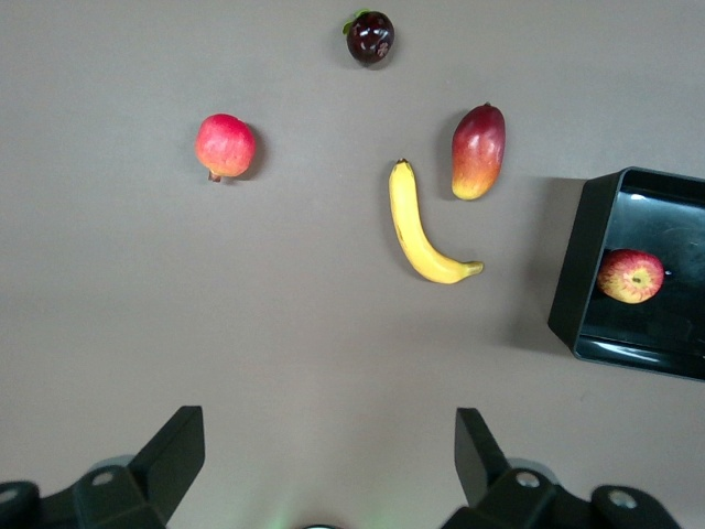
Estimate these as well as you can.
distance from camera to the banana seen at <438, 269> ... 583 millimetres.
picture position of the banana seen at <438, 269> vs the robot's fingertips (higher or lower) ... Higher.
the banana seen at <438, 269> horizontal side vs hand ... Right.
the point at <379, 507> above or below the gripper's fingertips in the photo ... Below.
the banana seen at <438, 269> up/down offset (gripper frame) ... Up 25 millimetres.
